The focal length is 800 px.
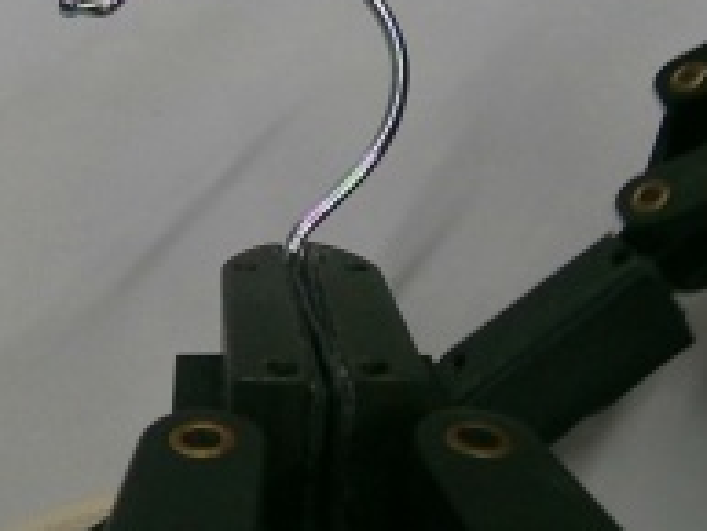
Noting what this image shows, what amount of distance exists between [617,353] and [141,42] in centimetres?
12.5

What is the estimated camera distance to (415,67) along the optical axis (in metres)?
0.20

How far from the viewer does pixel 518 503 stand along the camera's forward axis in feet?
0.21

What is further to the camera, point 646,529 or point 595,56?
point 595,56

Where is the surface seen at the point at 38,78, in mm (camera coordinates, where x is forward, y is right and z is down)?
(173, -72, -43)

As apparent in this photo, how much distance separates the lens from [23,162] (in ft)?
0.53

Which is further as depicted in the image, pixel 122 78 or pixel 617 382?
pixel 122 78

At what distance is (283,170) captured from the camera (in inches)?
6.83

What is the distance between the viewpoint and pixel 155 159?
0.552ft

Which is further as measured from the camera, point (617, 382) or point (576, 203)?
point (576, 203)

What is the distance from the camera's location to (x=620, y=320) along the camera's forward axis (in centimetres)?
12.4

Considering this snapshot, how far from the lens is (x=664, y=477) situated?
6.12 inches

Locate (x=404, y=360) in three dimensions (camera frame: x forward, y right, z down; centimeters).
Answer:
(7.9, 0.5, 0.9)

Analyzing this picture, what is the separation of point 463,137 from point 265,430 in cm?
12.6

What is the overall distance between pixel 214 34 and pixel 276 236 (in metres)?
0.06

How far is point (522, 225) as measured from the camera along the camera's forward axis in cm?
17.9

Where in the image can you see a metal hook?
(397, 45)
